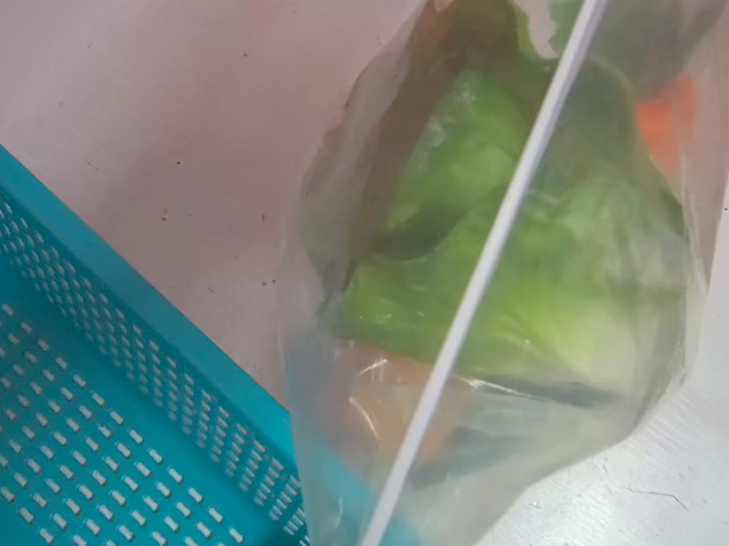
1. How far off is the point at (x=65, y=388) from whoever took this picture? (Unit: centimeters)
About 33.0 centimeters from the camera.
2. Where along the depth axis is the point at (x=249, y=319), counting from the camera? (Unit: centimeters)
Maybe 36.0 centimeters.
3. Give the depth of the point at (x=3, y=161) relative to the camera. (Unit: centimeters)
Somewhere near 26.4 centimeters.
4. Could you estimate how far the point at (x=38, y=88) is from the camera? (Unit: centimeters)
It's about 40.0 centimeters away.
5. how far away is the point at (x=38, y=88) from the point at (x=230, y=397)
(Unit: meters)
It's about 0.284 meters.
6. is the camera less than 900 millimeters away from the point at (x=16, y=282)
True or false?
True.
